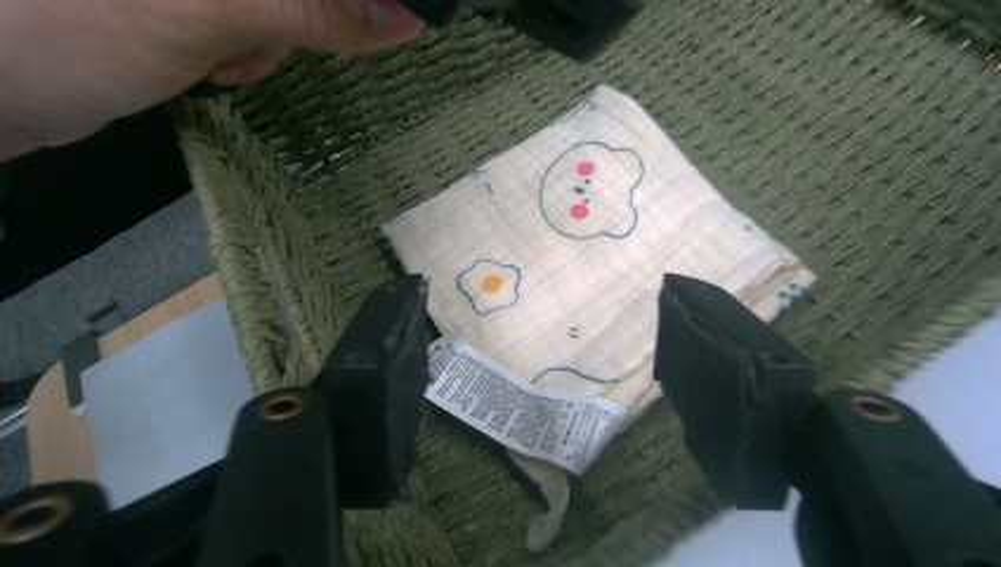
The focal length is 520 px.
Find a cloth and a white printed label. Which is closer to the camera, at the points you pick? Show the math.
Cloth: at (546, 242), depth ≈ 23.8 cm
White printed label: at (553, 424), depth ≈ 19.4 cm
Depths: 19.4 < 23.8
Closer to the camera: white printed label
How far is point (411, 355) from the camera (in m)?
0.084
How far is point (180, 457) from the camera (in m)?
0.246
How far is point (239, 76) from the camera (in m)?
0.168
